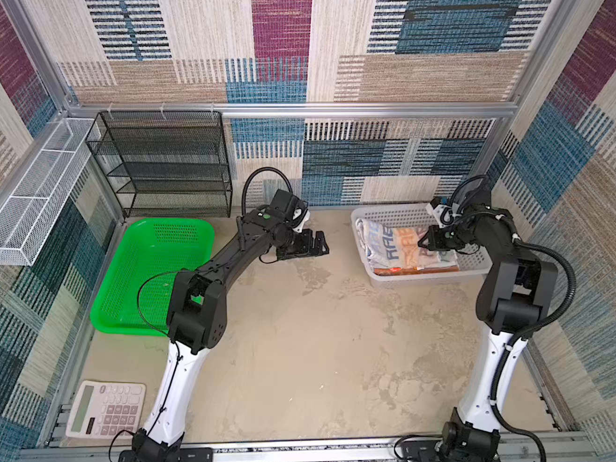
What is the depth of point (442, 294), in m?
1.018
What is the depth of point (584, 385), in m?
0.782
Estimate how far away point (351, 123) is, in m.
1.031
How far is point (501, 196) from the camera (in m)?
1.050
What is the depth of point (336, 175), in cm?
117.6
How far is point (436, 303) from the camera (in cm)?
99.7
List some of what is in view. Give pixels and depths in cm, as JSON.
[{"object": "black wire mesh shelf", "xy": [191, 176], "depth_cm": 115.6}]
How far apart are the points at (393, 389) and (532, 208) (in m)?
0.587
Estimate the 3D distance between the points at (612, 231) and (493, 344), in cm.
35.2
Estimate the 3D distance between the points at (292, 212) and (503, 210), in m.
0.468
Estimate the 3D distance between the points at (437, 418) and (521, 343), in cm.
30.3
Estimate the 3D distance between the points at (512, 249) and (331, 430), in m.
0.531
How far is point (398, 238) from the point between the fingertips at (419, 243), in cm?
6.0
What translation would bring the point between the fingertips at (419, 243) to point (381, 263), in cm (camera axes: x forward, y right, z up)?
-4.5, -12.5, -5.5
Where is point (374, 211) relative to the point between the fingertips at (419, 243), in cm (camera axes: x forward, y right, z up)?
4.4, -12.1, 9.8
